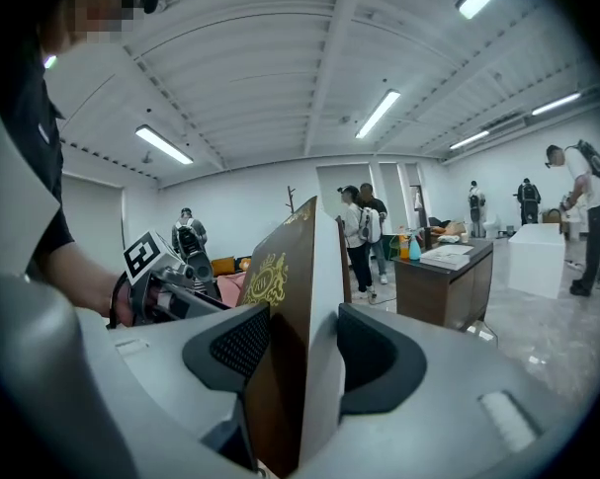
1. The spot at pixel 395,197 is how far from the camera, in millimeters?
About 3653 millimeters
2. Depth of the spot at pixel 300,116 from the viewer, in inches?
About 77.6 inches
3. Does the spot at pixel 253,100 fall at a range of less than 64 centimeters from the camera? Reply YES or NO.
NO
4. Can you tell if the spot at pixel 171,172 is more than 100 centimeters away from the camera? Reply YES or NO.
YES
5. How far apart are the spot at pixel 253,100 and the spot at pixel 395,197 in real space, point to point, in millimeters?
About 4029 millimeters
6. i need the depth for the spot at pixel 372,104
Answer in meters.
About 1.705 meters
